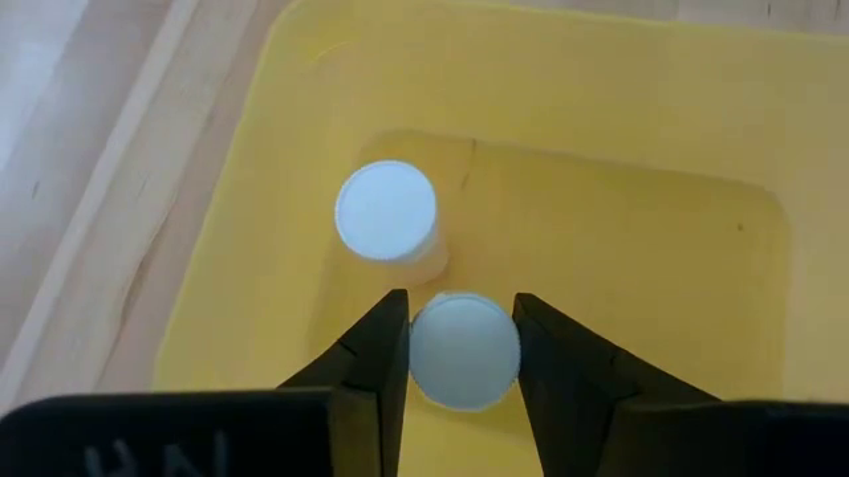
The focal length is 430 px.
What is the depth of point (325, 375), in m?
0.065
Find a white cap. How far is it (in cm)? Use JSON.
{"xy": [464, 335], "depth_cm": 10.0}
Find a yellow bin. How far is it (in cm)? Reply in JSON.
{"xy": [626, 143], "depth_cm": 15.7}
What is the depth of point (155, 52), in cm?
21.3
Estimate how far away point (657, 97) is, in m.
0.128
